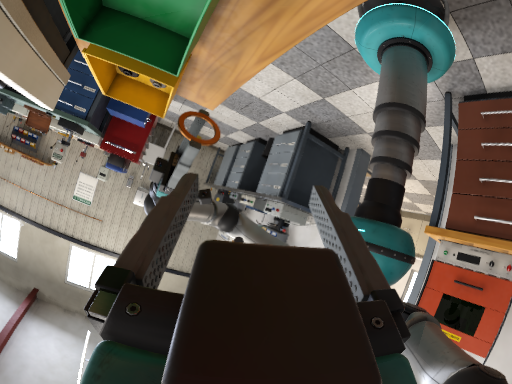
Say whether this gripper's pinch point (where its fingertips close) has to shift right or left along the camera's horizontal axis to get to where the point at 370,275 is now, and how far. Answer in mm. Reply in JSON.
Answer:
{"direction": "right", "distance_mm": 47}

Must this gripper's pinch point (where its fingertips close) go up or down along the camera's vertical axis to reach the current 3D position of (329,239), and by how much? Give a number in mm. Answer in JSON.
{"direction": "down", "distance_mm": 27}

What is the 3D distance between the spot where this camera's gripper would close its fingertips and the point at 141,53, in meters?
0.36

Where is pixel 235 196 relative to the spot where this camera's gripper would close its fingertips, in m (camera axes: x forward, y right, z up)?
(3.210, -0.292, -0.066)

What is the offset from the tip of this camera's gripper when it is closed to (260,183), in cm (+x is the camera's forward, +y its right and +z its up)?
(252.9, 5.2, 9.5)

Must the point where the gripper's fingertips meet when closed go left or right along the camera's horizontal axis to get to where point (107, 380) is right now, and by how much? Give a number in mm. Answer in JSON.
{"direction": "left", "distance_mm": 31}

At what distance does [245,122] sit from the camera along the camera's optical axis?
9.714ft

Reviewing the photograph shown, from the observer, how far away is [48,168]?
351.0 cm

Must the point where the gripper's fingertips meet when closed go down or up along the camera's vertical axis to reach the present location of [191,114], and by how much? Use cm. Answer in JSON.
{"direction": "up", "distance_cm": 11.4}

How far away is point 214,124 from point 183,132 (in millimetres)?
61

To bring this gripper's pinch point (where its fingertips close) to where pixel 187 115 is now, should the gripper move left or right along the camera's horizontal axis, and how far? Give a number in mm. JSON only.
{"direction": "left", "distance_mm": 100}

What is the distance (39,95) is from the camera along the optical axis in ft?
1.33

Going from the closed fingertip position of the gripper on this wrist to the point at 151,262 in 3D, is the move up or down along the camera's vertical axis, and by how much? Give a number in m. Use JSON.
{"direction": "down", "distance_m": 0.029}

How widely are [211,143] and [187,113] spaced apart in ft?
0.20

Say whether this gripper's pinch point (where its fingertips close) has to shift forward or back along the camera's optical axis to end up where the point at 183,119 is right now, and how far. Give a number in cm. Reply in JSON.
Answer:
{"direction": "forward", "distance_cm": 14.8}

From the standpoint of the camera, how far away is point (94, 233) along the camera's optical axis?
159.38 inches

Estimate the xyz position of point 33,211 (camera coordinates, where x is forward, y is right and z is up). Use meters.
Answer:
(3.382, -4.609, -0.404)

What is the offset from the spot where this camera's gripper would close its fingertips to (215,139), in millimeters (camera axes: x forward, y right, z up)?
(164, -58, 74)

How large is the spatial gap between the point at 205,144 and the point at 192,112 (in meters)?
0.06

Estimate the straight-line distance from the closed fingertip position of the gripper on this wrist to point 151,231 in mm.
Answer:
87
